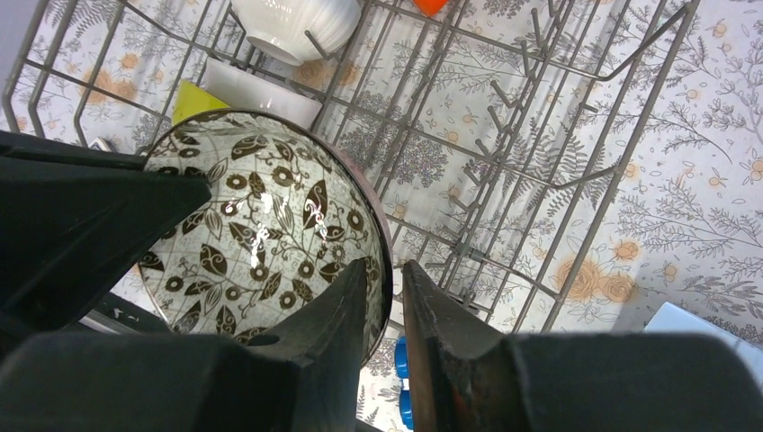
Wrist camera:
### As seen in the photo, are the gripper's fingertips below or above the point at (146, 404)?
The gripper's fingertips appear above the point at (146, 404) in the photo.

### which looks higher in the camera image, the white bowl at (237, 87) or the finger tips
The white bowl at (237, 87) is higher in the camera image.

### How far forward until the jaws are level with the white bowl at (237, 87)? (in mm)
220 mm from the fingertips.

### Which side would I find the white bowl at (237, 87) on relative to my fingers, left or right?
I'd say left.

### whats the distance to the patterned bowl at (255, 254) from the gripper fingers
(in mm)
roughly 81 mm

